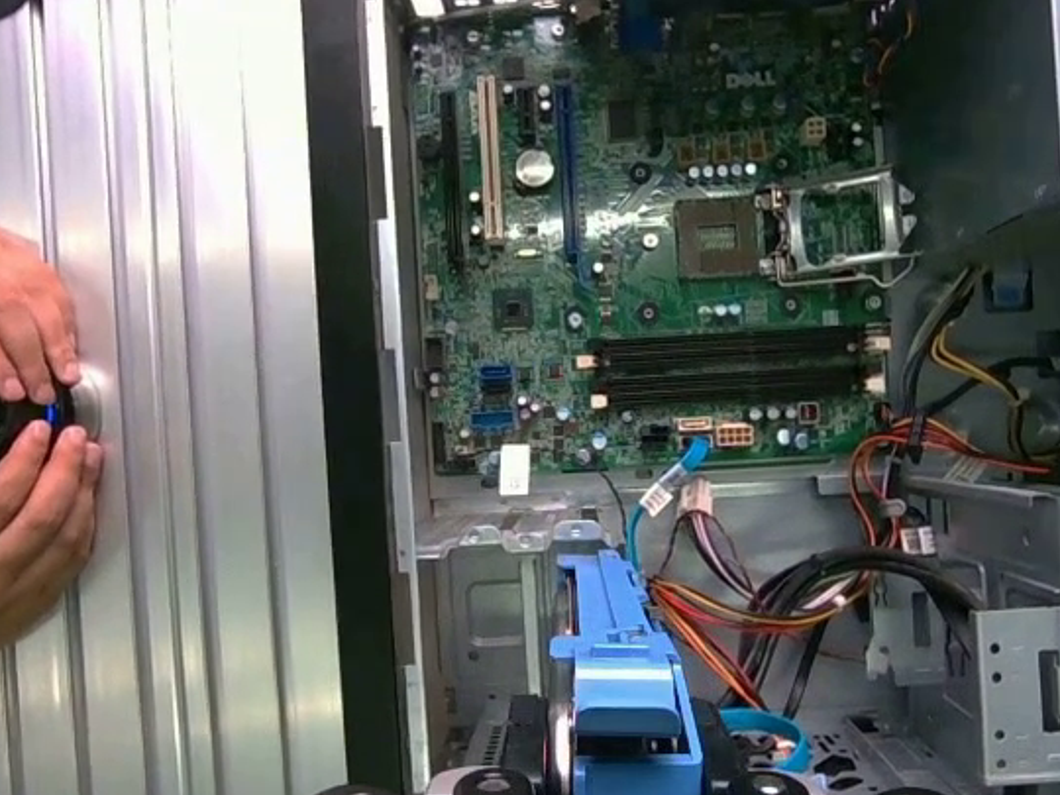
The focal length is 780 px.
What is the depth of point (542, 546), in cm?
27.1
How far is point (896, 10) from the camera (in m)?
0.38
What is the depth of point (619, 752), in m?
0.12
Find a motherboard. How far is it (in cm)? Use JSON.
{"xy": [613, 320], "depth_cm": 41.0}
